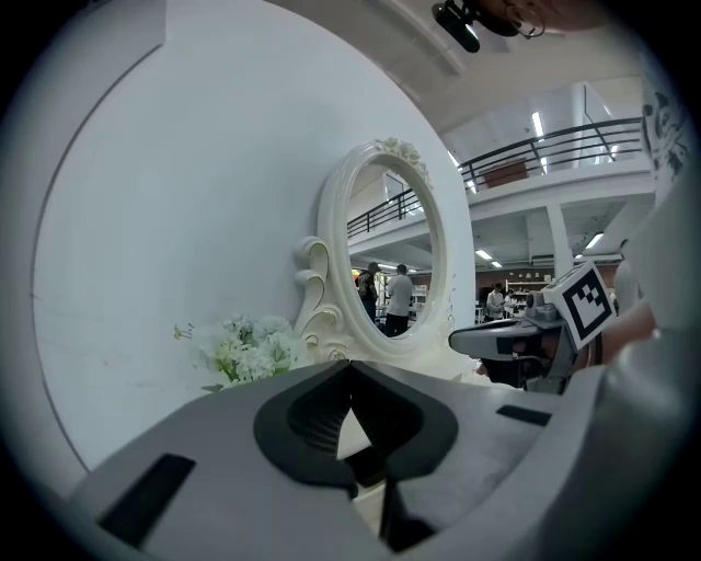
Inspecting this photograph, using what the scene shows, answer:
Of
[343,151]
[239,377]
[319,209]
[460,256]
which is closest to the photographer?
[239,377]

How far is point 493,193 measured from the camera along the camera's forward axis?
2.005 metres

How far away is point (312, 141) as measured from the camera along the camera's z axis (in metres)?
0.347

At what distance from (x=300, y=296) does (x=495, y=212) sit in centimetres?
324.7

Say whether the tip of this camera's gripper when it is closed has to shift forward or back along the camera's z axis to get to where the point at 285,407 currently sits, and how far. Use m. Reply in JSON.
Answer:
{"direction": "back", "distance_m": 0.054}

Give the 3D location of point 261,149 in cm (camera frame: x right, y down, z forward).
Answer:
(-19.2, -29.0, 28.3)

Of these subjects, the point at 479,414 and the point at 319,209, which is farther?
the point at 319,209

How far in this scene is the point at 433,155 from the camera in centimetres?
73.2

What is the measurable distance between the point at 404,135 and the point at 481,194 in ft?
8.833

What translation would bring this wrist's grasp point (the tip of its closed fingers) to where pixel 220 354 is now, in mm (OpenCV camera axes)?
(-148, 27, 36)

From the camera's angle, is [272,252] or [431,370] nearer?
[272,252]

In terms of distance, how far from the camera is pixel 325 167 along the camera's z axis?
0.368 meters

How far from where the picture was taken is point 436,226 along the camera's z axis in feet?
1.967

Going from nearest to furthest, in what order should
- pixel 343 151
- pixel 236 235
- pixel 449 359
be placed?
pixel 236 235 < pixel 343 151 < pixel 449 359

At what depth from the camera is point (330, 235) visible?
31.3cm

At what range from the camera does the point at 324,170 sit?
1.200 feet

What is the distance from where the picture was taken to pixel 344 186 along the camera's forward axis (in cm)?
33.6

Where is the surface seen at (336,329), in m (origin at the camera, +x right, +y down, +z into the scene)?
(-0.024, 0.097, 0.326)

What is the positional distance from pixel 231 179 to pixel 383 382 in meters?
0.399

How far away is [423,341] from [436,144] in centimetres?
117.4

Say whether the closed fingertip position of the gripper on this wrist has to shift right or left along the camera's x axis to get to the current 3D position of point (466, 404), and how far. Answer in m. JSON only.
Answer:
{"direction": "right", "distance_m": 0.041}

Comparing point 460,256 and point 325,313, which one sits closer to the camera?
point 325,313

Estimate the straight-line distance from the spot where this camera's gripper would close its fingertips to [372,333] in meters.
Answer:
0.266

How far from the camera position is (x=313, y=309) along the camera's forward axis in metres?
0.301

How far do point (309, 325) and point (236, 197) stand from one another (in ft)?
0.937

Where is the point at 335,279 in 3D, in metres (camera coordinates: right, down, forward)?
(-0.025, -0.002, 0.316)

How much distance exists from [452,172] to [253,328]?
137.2 centimetres
